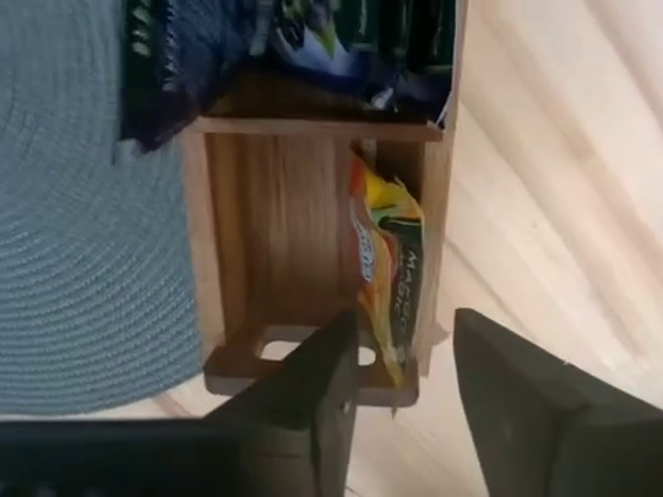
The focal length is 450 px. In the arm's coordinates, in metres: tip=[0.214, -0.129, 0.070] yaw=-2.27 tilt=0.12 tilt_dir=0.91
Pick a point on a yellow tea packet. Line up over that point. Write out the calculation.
Yellow tea packet: at (386, 262)
Going straight down, the gripper lands at: (413, 288)
Error right in the image ≈ -0.009 m
Error up in the image ≈ 0.007 m
Image right, in the arm's axes = (cos(yaw), sin(yaw)) = (cos(-2.27), sin(-2.27)) = (-0.644, -0.765)
Image up, in the arm's axes = (-sin(yaw), cos(yaw)) = (0.765, -0.644)
Move = error right * image right + error up * image up = -0.009 * (-0.644, -0.765) + 0.007 * (0.765, -0.644) = (0.011, 0.002) m
New position = tip + move = (0.214, -0.129) + (0.011, 0.002) = (0.225, -0.127) m
Distance to move = sqrt(0.011^2 + 0.002^2) = 0.011 m
Lined up before moving (within 0.02 m)? 0.011 < 0.02, so yes
